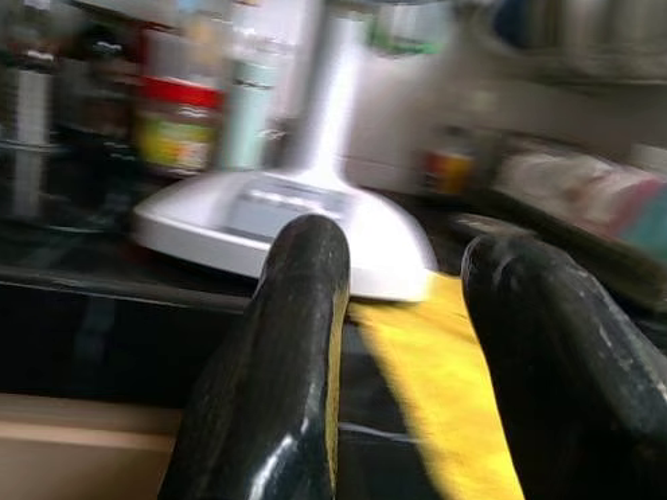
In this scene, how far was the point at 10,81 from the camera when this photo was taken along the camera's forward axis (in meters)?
0.641

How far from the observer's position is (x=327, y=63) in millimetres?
504

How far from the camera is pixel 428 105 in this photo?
0.816 metres

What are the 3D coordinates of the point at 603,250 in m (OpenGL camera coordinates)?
(0.298, -0.001, -0.596)

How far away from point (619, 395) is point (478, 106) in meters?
0.829

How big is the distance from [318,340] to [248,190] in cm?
43.2

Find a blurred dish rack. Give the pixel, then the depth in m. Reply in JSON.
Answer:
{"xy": [625, 8], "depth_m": 0.599}

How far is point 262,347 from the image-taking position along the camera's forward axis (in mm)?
62

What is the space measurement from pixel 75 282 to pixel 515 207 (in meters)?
0.567

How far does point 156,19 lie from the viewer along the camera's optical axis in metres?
0.689

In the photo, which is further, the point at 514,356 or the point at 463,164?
the point at 463,164

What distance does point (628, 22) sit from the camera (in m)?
0.601

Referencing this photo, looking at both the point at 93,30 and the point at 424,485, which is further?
the point at 93,30

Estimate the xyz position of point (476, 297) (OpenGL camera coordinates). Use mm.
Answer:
(24, -8, -91)

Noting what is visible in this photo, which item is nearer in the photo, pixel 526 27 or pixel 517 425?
pixel 517 425

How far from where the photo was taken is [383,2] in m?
0.422

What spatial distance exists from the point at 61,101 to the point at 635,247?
70.4cm

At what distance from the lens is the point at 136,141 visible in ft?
2.120
